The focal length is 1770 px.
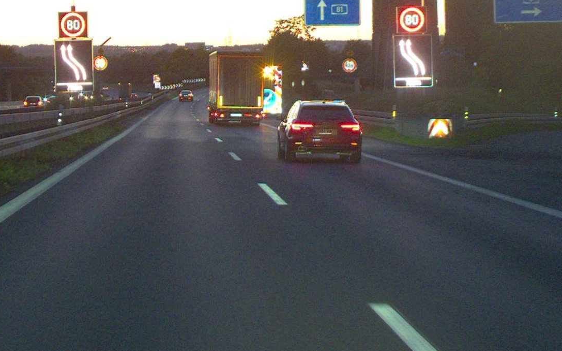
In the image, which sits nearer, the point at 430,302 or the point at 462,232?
the point at 430,302

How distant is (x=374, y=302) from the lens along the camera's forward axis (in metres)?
13.2

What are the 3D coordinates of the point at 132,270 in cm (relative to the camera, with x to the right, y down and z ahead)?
(-128, 81, 1516)

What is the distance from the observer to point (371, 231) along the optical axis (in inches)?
775

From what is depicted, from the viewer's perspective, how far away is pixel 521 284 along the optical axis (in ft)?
48.3

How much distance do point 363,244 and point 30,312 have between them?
20.7ft

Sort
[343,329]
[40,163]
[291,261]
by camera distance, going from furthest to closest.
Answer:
1. [40,163]
2. [291,261]
3. [343,329]

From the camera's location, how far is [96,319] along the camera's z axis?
12.0 metres

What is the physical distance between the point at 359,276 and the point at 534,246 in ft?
13.1

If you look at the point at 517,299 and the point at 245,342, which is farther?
the point at 517,299

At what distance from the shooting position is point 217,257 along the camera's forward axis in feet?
54.1

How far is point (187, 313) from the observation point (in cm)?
1222

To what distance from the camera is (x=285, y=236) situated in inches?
752

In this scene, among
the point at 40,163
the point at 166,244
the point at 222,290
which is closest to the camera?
the point at 222,290

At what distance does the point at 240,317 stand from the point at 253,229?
7.99 meters

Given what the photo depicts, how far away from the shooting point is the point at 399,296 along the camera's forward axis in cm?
1335

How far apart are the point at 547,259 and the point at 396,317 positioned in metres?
4.80

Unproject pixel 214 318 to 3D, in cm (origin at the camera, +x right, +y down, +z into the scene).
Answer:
(-45, 96, 1207)

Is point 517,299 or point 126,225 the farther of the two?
point 126,225

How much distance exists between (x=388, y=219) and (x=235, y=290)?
814 centimetres

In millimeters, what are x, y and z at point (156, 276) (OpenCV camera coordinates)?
(-1027, 838, 14680)

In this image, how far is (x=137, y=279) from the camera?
567 inches

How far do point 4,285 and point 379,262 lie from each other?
385 cm
